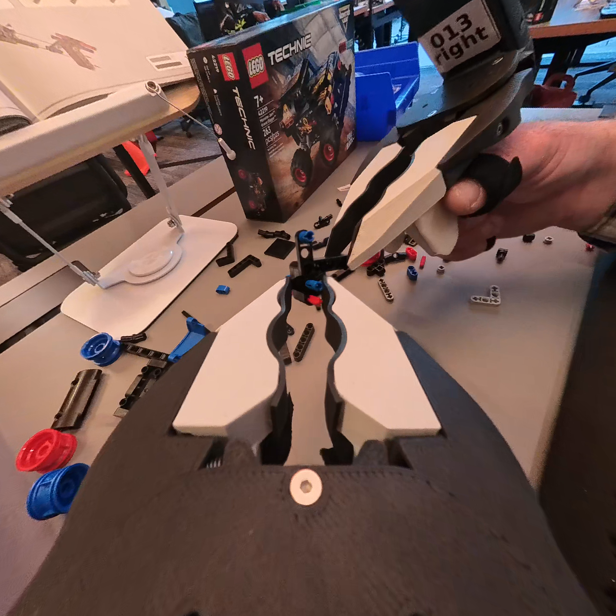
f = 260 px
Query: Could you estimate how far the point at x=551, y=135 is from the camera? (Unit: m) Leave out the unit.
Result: 0.156
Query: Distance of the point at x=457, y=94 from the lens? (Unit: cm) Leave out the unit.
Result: 15.7
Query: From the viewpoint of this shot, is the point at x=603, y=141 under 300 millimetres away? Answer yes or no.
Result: Yes.
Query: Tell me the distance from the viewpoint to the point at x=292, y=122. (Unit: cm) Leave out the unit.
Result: 33.0
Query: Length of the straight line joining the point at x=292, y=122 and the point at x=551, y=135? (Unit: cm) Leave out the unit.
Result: 27.6
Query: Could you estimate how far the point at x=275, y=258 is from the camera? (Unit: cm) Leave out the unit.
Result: 33.8
